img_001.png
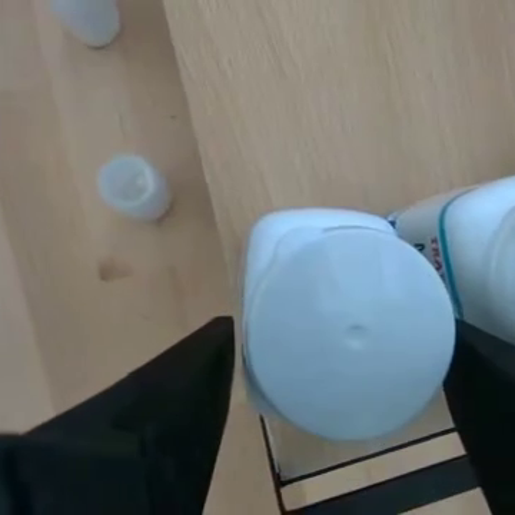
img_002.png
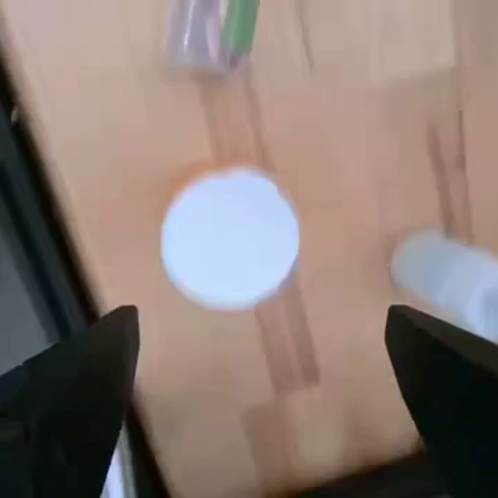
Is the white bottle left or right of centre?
right

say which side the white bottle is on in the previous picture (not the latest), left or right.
right

